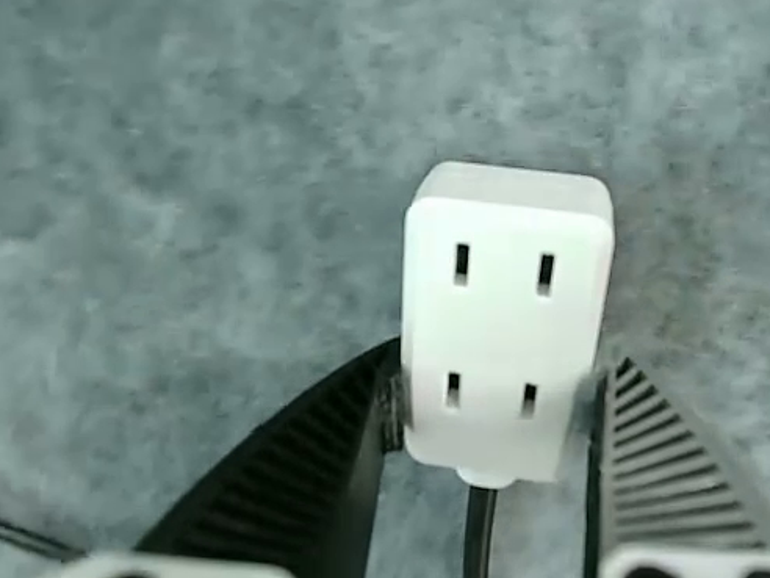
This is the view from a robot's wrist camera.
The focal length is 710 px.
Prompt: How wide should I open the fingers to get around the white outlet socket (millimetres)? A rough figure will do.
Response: Roughly 30 millimeters

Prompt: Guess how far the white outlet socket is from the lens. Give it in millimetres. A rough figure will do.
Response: Roughly 105 millimeters

